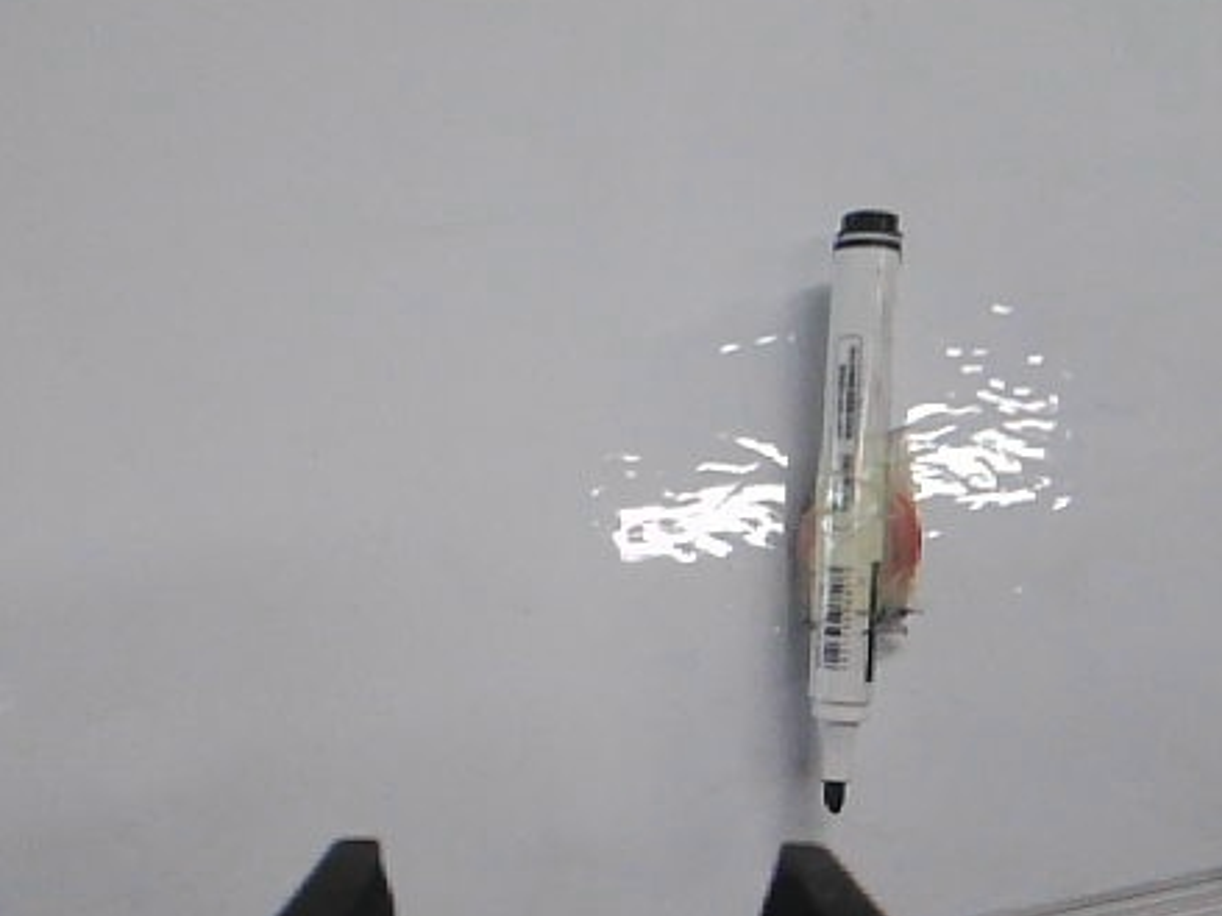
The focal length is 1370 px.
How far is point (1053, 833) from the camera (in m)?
0.338
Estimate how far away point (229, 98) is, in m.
0.325
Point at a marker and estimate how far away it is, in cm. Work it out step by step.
Position in the image: (864, 285)
Opposite edges: (834, 811), (866, 214)
Apparent span = √((866 − 834)² + (811 − 214)²) = 598 px
True span ≈ 13.6 cm
Depth = focal length × true span ÷ apparent span = 1370 × 13.6 ÷ 598 = 31.2 cm
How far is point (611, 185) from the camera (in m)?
0.331
